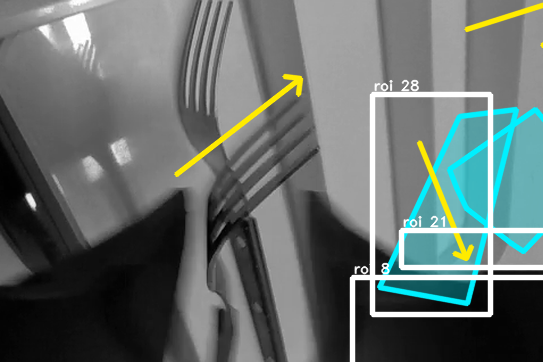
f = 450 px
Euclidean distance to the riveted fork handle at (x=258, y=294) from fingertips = 11.2 cm
